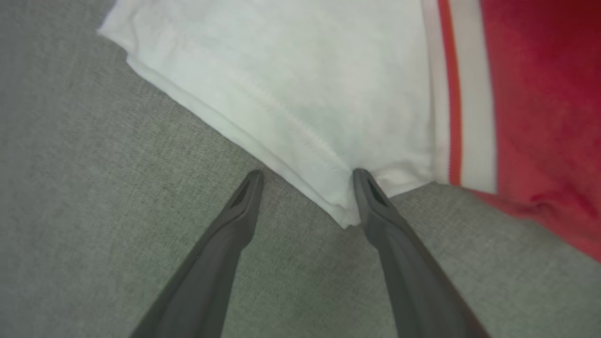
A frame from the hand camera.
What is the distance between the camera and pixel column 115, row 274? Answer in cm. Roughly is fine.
Approximately 11 cm.
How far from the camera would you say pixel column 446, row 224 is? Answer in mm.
Pixel column 446, row 224 sits about 95 mm away.
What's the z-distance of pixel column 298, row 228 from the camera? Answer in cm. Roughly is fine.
That's 10 cm.
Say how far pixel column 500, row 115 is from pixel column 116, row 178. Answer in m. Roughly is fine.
It comes to 0.16 m.
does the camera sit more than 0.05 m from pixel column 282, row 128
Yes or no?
Yes.
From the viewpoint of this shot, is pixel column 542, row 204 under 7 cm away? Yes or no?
No.
